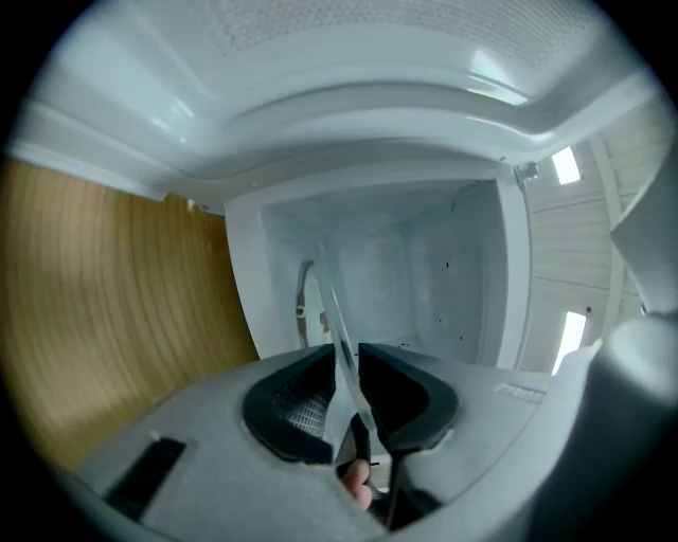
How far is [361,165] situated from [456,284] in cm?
19.0

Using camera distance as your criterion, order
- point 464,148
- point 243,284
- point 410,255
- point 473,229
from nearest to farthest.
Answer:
point 464,148 → point 243,284 → point 473,229 → point 410,255

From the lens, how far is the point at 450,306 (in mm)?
207

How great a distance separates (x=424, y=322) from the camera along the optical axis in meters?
0.30

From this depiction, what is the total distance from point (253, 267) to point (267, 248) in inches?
0.62

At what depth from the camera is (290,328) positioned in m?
0.12

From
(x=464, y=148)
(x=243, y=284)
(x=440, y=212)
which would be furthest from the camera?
(x=440, y=212)

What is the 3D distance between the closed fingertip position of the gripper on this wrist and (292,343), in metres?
0.05

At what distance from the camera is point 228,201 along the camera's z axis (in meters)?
0.09

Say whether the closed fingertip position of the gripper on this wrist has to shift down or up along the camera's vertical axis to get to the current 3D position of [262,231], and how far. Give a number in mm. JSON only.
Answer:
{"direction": "up", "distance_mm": 78}

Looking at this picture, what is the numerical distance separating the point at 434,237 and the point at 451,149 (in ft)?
0.56

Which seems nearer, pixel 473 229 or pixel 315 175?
pixel 315 175

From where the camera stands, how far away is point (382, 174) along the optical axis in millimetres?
83

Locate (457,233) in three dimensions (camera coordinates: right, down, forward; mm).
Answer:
(129, -40, 153)

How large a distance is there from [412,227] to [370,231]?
88 mm

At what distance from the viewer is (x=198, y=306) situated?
8.1 cm

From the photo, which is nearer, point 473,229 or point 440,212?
point 473,229

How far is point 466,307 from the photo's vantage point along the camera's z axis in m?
0.16

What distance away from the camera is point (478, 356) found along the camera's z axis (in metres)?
0.13

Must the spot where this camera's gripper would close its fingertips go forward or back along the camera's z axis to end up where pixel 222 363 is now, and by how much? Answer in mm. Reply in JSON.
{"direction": "back", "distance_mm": 20}

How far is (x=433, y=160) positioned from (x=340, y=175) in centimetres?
5.6

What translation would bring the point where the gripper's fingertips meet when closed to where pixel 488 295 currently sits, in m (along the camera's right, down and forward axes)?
(0.123, -0.030, 0.001)

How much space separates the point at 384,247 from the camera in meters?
0.33

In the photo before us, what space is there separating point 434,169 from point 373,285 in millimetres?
284

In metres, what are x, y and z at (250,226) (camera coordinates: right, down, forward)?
(-0.059, -0.028, 0.094)

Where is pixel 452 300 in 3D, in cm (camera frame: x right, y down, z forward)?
(15.9, 4.4, 19.9)
